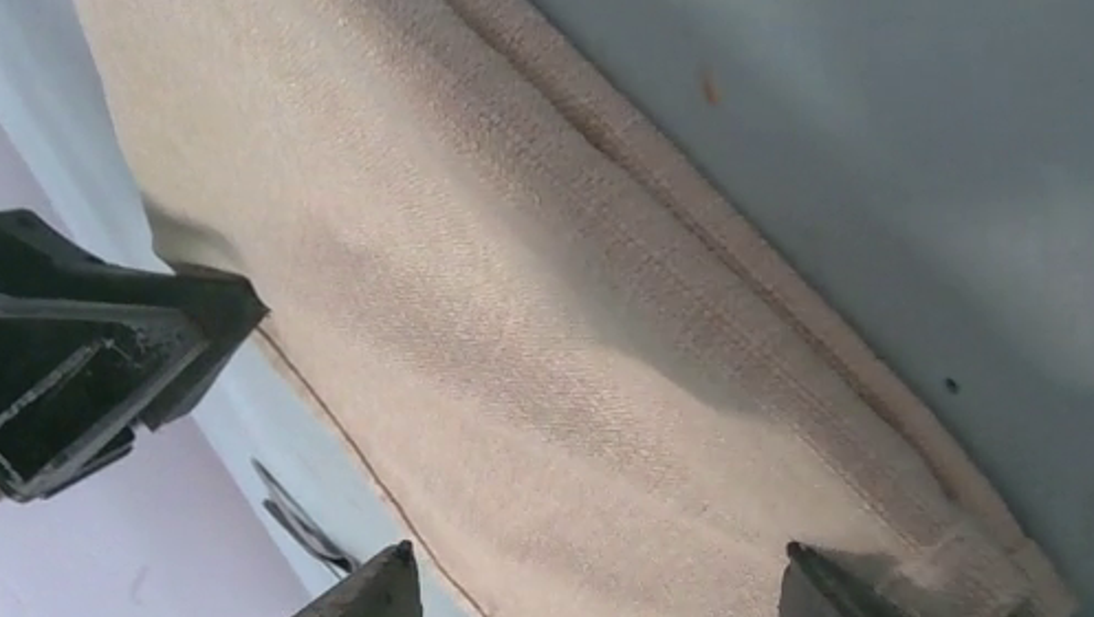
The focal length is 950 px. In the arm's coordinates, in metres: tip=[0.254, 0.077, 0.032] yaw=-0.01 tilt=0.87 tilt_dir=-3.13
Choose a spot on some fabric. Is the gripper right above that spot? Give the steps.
Fabric: at (619, 417)
Spot straight below the gripper: (691, 492)
Offset right in the picture ≈ -0.017 m
Offset up in the picture ≈ 0.005 m
Picture right, in the arm's axes = (cos(yaw), sin(yaw)) = (cos(-0.01), sin(-0.01)) = (1.000, -0.010)
Picture up, in the arm's axes = (-sin(yaw), cos(yaw)) = (0.010, 1.000)
Move = offset right × picture right + offset up × picture up = -0.017 × (1.000, -0.010) + 0.005 × (0.010, 1.000) = (-0.017, 0.005) m
Target = tip + move = (0.254, 0.077) + (-0.017, 0.005) = (0.237, 0.082) m
Distance to move = √((-0.017)² + 0.005²) = 0.018 m
Lined up (within 0.02 m)? 0.018 < 0.02, so yes
